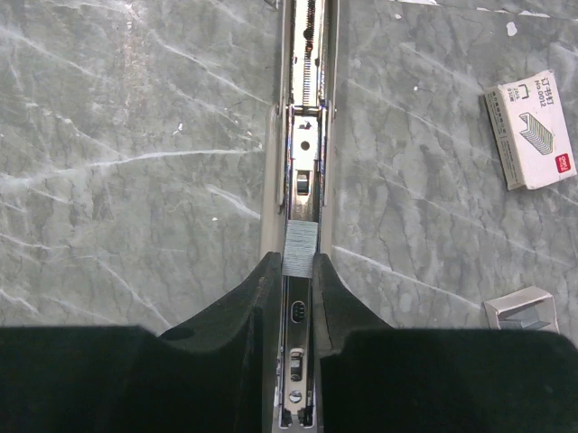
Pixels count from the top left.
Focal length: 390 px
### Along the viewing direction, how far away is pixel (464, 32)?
193 mm

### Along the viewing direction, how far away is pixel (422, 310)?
201 mm

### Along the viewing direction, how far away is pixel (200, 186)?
190 mm

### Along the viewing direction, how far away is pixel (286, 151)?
166 mm

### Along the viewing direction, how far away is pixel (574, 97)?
199 mm

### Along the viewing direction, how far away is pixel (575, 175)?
185 mm

